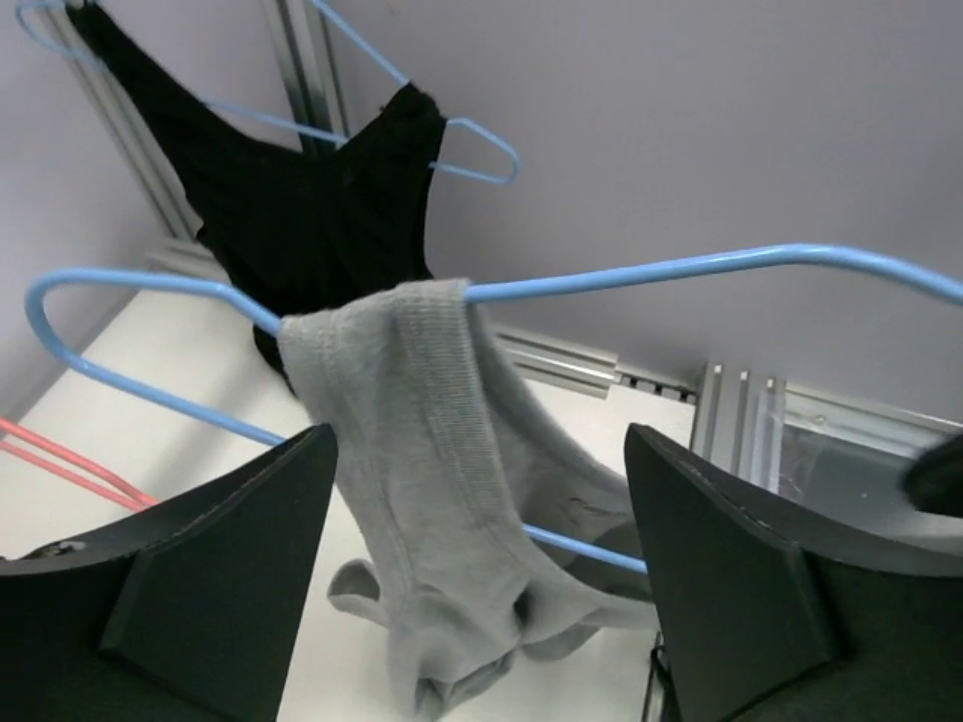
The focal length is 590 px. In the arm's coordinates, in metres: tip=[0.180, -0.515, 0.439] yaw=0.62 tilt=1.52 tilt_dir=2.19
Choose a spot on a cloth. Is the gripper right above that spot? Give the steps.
Cloth: pixel (416, 346)
Spot straight below the gripper: (478, 438)
Error right in the image: about -0.013 m
Error up in the image: about 0.008 m
Image right, in the arm's axes = (cos(yaw), sin(yaw)) = (cos(0.62), sin(0.62)) = (0.814, 0.581)
Image up, in the arm's axes = (-sin(yaw), cos(yaw)) = (-0.581, 0.814)
Move = error right * image right + error up * image up = -0.013 * (0.814, 0.581) + 0.008 * (-0.581, 0.814) = (-0.015, -0.001) m
Goal = tip + move = (0.180, -0.515) + (-0.015, -0.001) = (0.165, -0.516) m
Distance to move = sqrt((-0.015)^2 + (-0.001)^2) = 0.015 m
Lined up (within 0.02 m)? 0.015 < 0.02, so yes
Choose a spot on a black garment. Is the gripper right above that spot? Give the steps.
Black garment: pixel (309, 233)
Spot straight below the gripper: (478, 438)
Error right in the image: about -0.162 m
Error up in the image: about 0.342 m
Image right, in the arm's axes = (cos(yaw), sin(yaw)) = (cos(0.62), sin(0.62)) = (0.814, 0.581)
Image up, in the arm's axes = (-sin(yaw), cos(yaw)) = (-0.581, 0.814)
Move = error right * image right + error up * image up = -0.162 * (0.814, 0.581) + 0.342 * (-0.581, 0.814) = (-0.331, 0.184) m
Goal = tip + move = (0.180, -0.515) + (-0.331, 0.184) = (-0.151, -0.331) m
Distance to move = sqrt((-0.331)^2 + 0.184^2) = 0.379 m
Lined up (within 0.02 m)? 0.379 >= 0.02, so no
